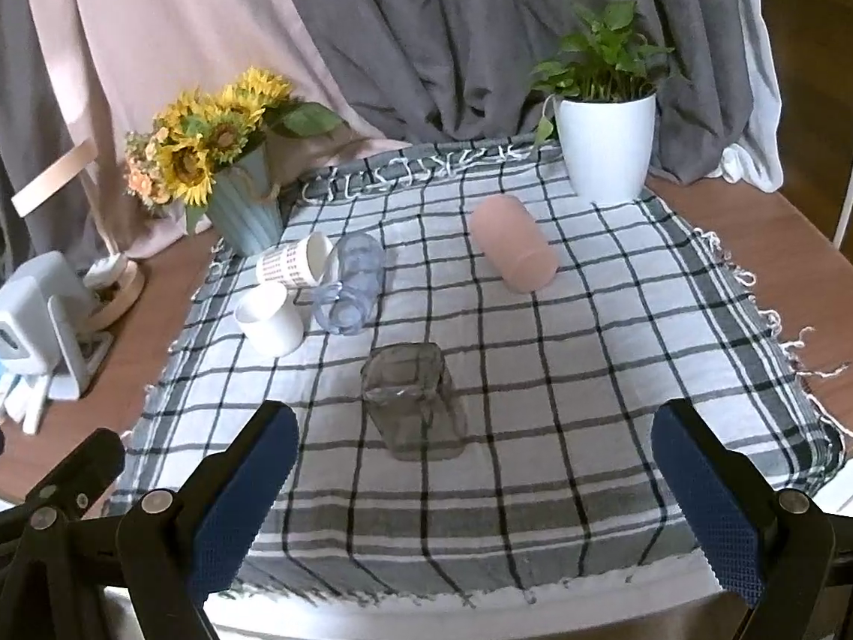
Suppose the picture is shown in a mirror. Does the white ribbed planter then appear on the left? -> yes
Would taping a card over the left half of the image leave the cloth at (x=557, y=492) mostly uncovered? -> yes
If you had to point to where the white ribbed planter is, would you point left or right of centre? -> right
